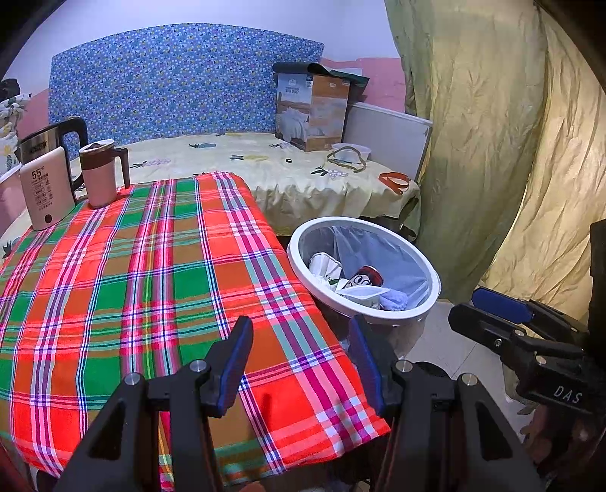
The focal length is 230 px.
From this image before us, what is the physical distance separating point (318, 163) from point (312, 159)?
98 millimetres

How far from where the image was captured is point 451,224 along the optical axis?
0.910 metres

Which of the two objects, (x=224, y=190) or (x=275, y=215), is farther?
(x=275, y=215)

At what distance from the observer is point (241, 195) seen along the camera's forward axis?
0.463 m

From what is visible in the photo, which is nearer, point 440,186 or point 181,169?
point 181,169

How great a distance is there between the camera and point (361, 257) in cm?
46.4

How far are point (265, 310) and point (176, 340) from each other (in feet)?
0.324

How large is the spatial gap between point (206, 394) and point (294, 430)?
0.404ft

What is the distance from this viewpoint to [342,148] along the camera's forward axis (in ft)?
3.806

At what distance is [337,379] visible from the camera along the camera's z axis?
192 millimetres

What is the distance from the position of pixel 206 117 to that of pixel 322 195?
3.523 ft

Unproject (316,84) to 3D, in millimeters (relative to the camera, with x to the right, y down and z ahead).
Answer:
(90, -984, 1027)

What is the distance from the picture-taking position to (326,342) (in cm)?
22.3

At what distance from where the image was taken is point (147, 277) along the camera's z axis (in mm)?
244

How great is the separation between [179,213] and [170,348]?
0.877 ft

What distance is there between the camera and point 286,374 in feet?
0.624

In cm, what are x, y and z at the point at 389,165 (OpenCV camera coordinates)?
(51.5, -55.1, 119.6)

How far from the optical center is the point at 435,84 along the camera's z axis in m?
0.775

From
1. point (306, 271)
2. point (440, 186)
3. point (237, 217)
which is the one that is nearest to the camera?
point (306, 271)

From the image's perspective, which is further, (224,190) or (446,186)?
(446,186)

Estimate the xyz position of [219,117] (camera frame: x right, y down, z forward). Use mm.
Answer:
(-533, -954, 1282)

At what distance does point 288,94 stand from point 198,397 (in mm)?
1597

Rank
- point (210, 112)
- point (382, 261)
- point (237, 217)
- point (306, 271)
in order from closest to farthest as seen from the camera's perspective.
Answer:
point (306, 271) < point (237, 217) < point (382, 261) < point (210, 112)
